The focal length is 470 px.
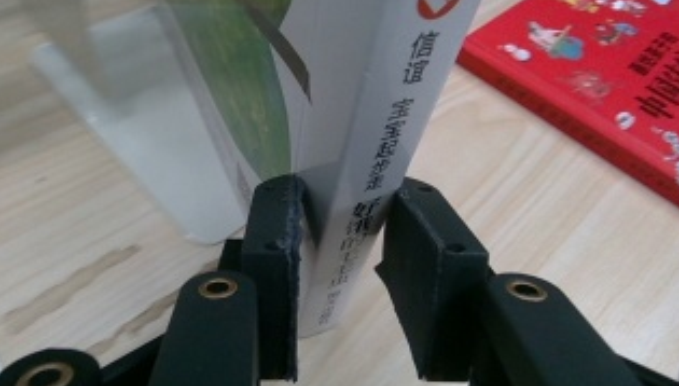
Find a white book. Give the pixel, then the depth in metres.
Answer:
[384,87], 0.070 metres

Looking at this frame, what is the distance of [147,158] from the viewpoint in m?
0.179

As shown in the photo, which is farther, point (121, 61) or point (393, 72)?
point (121, 61)

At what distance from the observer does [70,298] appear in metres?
0.144

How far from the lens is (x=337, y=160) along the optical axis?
0.082 metres

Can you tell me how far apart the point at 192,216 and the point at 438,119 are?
121mm

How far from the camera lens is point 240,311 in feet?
0.208

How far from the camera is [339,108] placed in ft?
0.249

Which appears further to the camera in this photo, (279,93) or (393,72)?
(279,93)

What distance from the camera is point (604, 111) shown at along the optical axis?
0.228 meters

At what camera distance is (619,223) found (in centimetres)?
20.2

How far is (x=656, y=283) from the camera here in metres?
0.187

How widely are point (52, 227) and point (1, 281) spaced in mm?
23

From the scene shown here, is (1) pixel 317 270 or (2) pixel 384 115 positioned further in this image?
(1) pixel 317 270

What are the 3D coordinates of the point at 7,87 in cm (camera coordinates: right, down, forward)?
(-14.3, -4.6, 18.9)

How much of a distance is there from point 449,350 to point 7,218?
0.155 metres

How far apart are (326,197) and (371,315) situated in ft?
0.268

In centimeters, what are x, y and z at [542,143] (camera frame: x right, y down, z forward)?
(9.3, -2.3, 22.3)
